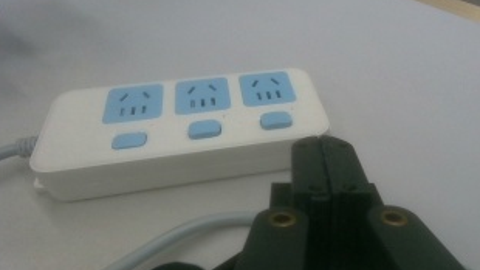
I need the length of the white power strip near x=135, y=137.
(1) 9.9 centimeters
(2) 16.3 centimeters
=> (2) 16.3 centimeters
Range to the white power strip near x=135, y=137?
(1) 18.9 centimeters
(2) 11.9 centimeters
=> (1) 18.9 centimeters
